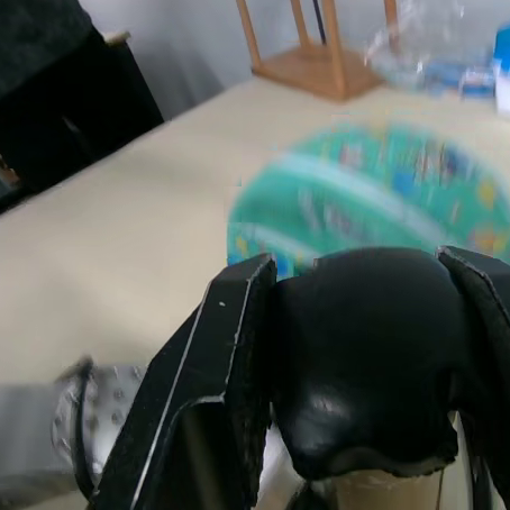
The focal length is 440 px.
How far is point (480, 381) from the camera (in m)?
0.066
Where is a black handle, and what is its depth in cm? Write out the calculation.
Pixel: (364, 360)
Opposite edges: (270, 367), (481, 359)
Span in pixels = √((481 - 270)² + (367 - 359)²) = 211 px
Physical span ≈ 3.4 cm
Distance = focal length · physical span / span in pixels = 440 · 3.4 / 211 = 7.1 cm
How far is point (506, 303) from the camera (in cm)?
6.8
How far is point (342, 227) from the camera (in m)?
0.219
